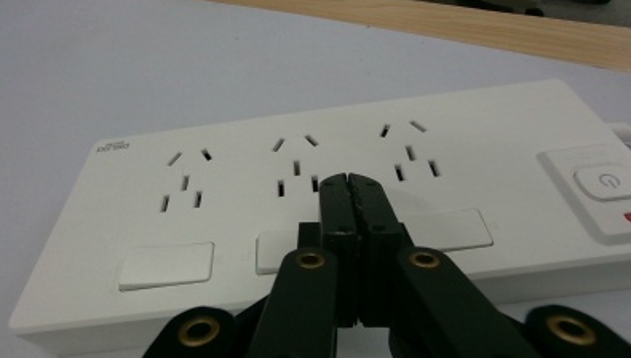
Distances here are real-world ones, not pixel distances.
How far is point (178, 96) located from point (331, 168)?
0.445 feet

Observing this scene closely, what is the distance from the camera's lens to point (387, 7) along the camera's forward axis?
0.31 meters

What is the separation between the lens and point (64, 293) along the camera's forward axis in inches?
4.31

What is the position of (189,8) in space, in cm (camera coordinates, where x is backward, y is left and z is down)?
(-30.7, 11.2, -15.1)

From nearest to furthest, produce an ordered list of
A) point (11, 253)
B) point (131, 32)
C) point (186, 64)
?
point (11, 253), point (186, 64), point (131, 32)

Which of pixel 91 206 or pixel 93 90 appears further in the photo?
pixel 93 90

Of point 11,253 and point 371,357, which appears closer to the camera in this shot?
point 371,357

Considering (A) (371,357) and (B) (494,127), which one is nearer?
(A) (371,357)

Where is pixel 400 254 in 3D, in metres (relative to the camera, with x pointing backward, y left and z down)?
(-0.070, -0.017, 0.015)

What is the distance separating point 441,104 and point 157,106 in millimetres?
166

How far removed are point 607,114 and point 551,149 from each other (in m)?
0.07

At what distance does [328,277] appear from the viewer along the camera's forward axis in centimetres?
6.5

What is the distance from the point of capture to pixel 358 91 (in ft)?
0.66

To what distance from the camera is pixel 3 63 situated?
0.28 meters

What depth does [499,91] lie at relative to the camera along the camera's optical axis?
0.15 meters

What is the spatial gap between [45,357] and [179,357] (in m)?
0.11

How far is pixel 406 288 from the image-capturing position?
0.214 feet

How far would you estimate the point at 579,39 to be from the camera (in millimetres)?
249

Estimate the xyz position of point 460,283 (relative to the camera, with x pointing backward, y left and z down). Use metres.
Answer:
(-0.063, -0.026, 0.019)

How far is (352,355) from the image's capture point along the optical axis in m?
0.11

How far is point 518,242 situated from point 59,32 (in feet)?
1.23

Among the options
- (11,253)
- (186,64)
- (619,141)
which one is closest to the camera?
(619,141)

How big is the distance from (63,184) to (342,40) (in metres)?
0.19
